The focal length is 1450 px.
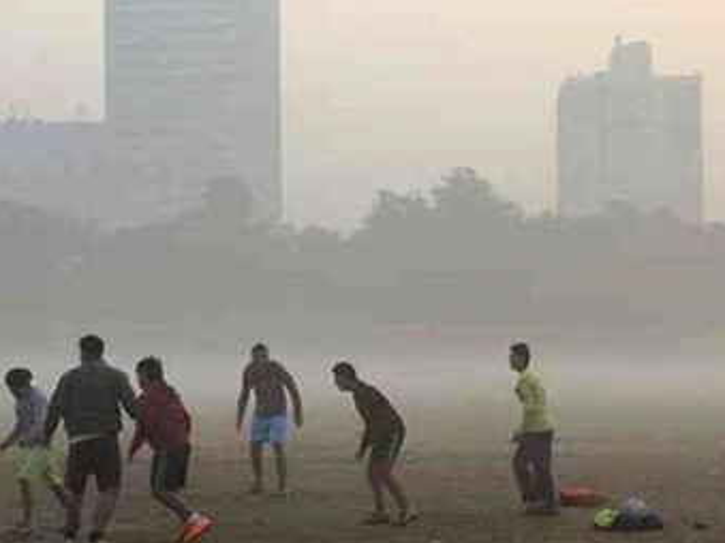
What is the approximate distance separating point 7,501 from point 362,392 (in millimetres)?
4525

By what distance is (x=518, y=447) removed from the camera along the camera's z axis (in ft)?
46.3

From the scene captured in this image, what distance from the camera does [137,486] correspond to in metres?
17.4

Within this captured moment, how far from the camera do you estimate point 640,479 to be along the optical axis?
1794 cm

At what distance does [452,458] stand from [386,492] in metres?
5.72

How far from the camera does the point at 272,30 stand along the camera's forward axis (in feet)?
168

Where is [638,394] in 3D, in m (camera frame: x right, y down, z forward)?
(10.42, 4.65, 55.14)

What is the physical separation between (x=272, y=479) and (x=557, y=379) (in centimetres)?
6264

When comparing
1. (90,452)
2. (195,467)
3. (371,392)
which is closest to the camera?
(90,452)

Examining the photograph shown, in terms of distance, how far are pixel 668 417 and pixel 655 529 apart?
892 inches

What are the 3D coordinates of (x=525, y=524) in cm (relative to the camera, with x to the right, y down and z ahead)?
(148, 230, 1322)

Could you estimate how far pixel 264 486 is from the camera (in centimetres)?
1671

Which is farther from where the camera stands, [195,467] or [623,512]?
[195,467]

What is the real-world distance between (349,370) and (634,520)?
288cm

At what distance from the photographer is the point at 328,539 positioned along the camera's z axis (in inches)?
480

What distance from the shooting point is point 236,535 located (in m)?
12.5

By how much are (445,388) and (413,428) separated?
109 feet

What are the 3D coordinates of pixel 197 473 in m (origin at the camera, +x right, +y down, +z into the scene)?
(-2.13, 2.62, 18.78)

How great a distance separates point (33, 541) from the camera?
1217 cm

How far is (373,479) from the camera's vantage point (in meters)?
13.3

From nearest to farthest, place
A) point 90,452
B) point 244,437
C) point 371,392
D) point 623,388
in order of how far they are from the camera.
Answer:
1. point 90,452
2. point 371,392
3. point 244,437
4. point 623,388

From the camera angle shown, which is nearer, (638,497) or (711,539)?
(711,539)

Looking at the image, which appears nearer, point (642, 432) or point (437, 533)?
point (437, 533)
